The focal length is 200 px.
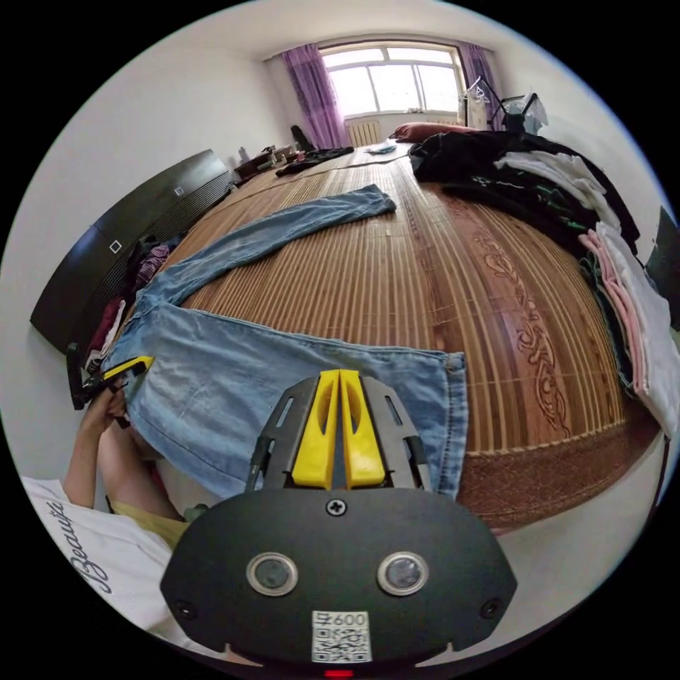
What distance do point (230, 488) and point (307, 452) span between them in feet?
0.794

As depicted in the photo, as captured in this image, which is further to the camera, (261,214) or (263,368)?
(261,214)

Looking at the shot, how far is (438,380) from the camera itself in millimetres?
196

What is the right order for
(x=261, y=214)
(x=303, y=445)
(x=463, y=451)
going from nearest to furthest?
1. (x=303, y=445)
2. (x=463, y=451)
3. (x=261, y=214)

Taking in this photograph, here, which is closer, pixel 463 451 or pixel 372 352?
pixel 463 451

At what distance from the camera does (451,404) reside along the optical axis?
178 millimetres

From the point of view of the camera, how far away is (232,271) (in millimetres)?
478

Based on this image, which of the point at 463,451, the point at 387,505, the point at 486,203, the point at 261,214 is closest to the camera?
the point at 387,505

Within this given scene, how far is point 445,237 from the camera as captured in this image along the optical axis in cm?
30.0

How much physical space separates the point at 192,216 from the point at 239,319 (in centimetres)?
197.3

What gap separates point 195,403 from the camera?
291 mm

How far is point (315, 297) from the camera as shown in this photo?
337 mm

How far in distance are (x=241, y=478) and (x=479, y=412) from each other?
285 mm

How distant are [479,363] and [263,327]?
314 millimetres

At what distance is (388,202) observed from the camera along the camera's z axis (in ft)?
1.415

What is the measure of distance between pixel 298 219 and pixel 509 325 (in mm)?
579

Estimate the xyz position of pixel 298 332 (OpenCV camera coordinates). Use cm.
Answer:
(-5.9, -2.6, 30.8)

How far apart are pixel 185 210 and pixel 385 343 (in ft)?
7.253

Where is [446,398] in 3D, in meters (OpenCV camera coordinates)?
(0.112, 0.050, 0.183)

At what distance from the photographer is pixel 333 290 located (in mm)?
335

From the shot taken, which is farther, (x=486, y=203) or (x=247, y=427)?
(x=486, y=203)

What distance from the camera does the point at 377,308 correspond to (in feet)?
0.940

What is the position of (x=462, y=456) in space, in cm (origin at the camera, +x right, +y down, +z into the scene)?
(11.6, 9.8, 14.8)
